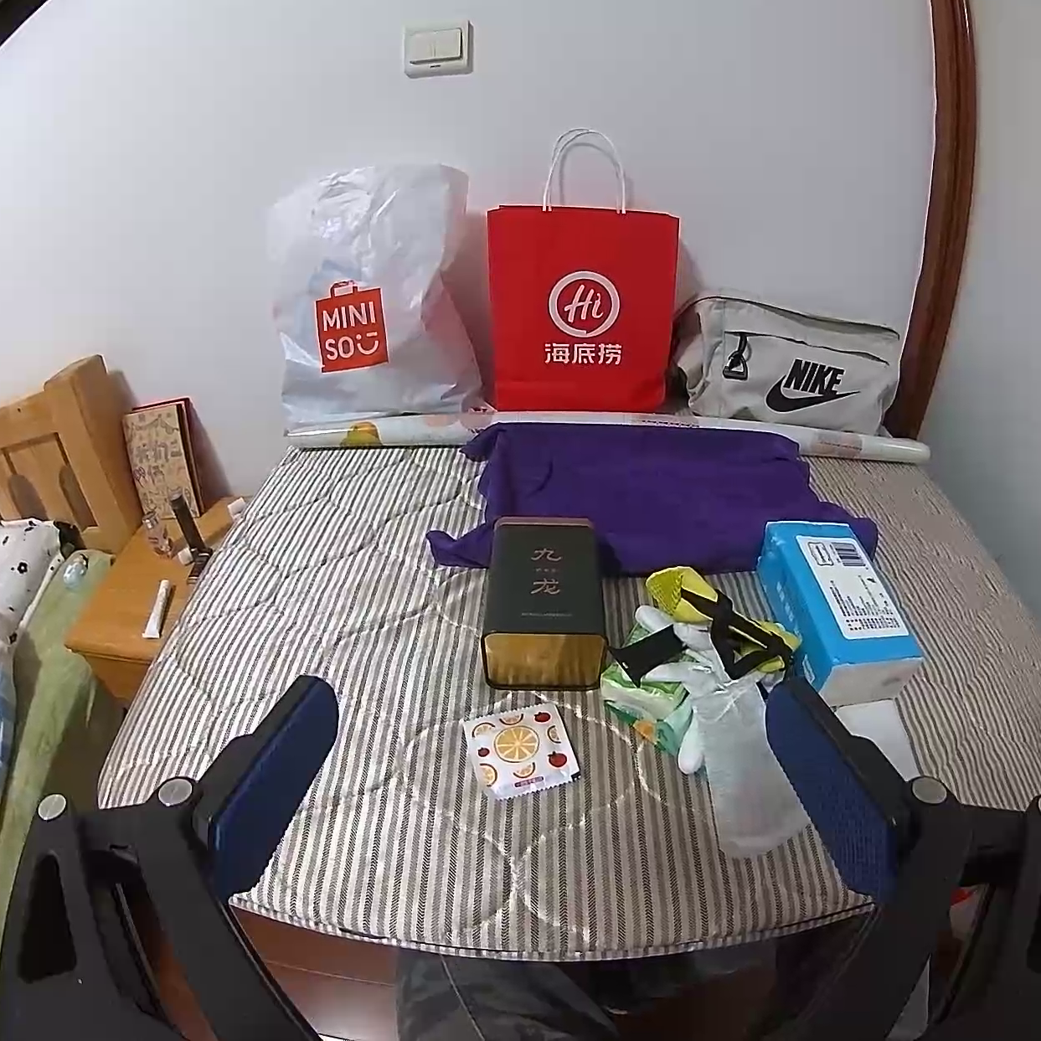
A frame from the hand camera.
Input: Where in the image can you see the striped worktop?
Output: (362, 588)
Input: Range to the yellow-black strap? A rough figure will do. Say it as you would aloud.
Output: twelve inches
Input: How wide is the dark tin, so I know how far to open the claw? A rough figure will do. Say it as you would aloud.
Output: three inches
